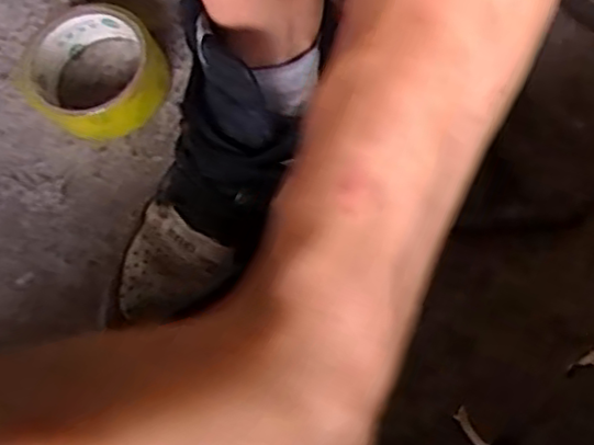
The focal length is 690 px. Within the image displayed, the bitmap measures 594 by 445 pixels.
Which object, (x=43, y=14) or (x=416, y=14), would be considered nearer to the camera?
(x=416, y=14)

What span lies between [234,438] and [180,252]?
0.327 m

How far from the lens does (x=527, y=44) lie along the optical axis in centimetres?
21.9

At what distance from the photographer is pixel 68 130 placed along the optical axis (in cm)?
55.6

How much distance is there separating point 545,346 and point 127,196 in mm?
325

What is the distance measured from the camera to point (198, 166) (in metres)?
0.448

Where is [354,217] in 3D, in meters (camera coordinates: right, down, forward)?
(0.016, -0.002, 0.179)

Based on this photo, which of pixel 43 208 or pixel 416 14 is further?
pixel 43 208

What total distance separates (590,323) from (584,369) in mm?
32

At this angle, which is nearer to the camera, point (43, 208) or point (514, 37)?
point (514, 37)

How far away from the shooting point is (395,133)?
0.187m

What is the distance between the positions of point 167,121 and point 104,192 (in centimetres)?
7.1

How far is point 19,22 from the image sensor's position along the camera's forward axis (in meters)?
0.602

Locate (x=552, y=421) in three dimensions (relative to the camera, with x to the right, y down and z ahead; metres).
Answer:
(0.172, 0.133, 0.451)

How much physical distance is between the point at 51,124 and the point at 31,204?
63 millimetres

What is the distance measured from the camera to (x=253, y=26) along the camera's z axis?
398mm

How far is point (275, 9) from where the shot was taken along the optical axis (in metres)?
0.396

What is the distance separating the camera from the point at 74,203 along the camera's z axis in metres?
0.554

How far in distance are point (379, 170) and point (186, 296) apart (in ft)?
0.956

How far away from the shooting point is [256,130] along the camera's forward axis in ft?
1.360

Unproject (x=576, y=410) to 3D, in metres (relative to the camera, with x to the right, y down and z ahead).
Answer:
(0.189, 0.126, 0.450)
